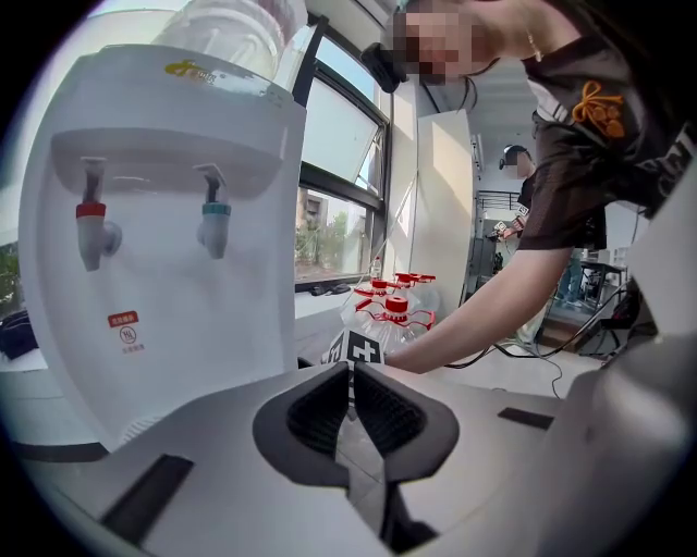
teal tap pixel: (215, 222)
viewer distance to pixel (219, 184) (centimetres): 10.8
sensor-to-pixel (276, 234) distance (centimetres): 18.2
